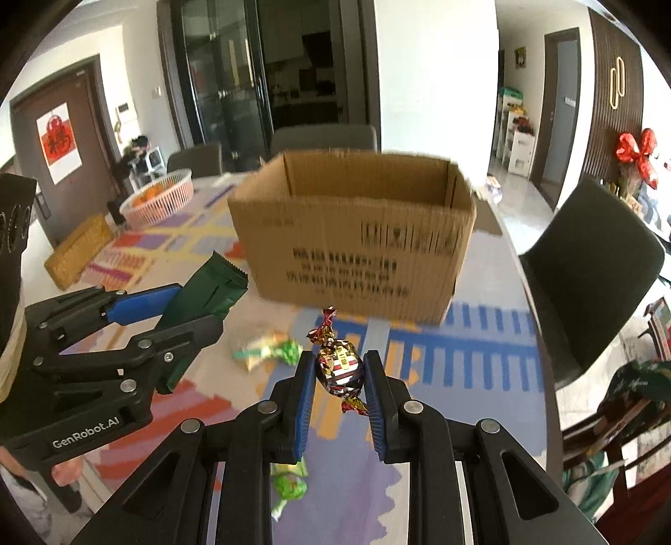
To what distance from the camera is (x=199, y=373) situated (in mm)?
258

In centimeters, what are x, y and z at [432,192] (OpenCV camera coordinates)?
(12.1, -12.5, 30.4)

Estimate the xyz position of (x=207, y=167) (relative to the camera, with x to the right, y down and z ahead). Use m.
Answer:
(-0.489, -0.449, 0.796)

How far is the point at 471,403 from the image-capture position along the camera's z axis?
0.214 meters

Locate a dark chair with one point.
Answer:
[587, 273]

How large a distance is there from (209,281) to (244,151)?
6.156 ft

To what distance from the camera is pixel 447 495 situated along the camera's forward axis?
0.040 m

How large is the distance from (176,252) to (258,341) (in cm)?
33.3

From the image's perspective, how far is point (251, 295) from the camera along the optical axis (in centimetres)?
34.1

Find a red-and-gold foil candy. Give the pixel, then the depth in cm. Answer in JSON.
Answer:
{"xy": [340, 369], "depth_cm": 10.4}

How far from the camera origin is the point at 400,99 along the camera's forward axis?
1007 millimetres

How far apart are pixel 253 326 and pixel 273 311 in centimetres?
3.3

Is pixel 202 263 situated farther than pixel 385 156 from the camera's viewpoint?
Yes

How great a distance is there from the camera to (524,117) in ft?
7.135

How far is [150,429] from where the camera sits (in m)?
0.203

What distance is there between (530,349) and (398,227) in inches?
8.80

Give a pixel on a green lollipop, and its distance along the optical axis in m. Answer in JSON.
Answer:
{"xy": [269, 350], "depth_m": 0.244}

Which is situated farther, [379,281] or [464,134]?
[464,134]

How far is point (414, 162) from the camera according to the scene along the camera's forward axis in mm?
284

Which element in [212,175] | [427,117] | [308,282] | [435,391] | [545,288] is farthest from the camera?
[427,117]
